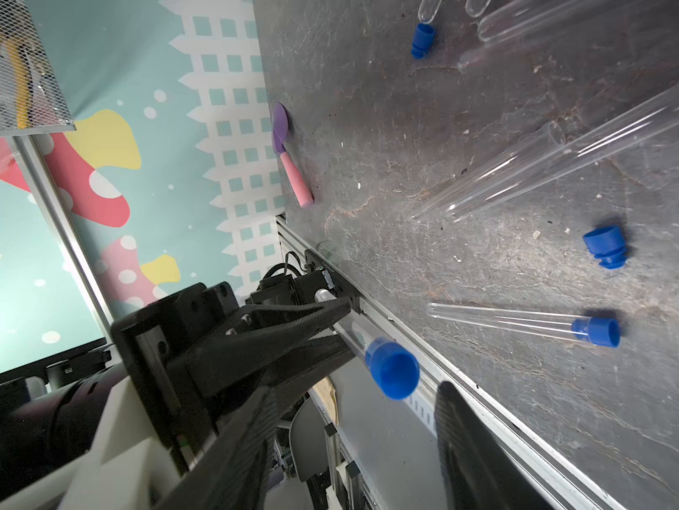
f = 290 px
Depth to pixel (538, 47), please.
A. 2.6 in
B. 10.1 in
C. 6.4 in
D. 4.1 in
C.
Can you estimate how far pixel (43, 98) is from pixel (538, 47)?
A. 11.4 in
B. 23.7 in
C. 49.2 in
B.
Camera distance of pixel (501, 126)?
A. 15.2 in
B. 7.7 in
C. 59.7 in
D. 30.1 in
B.
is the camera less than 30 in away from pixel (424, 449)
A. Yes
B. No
A.
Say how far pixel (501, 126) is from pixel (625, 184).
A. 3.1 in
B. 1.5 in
A.
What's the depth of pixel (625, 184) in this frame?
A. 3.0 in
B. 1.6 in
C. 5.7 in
C.
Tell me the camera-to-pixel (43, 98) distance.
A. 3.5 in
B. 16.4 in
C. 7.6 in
B.
